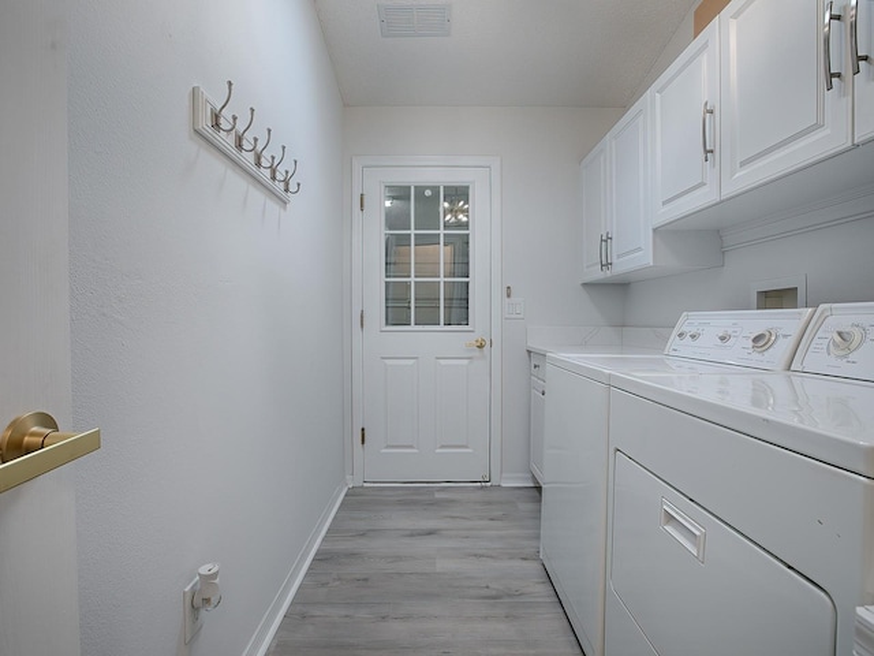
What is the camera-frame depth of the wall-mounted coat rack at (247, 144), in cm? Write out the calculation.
Opposite edges: (194, 86), (290, 201)
Actual span parallel to the image plane: about 40.9 cm
Span in pixels = sqrt((290 - 194)^2 + (201 - 86)^2) = 150 px
Focal length: about 410 px
Depth = focal length * actual span / span in pixels = 410 * 40.9 / 150 = 111.8 cm
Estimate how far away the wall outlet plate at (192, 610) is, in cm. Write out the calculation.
Opposite edges: (196, 575), (185, 645)
Actual span parallel to the image plane: about 15.3 cm
Span in pixels = sqrt((196 - 185)^2 + (645 - 575)^2) = 71 px
Depth = focal length * actual span / span in pixels = 410 * 15.3 / 71 = 88.4 cm
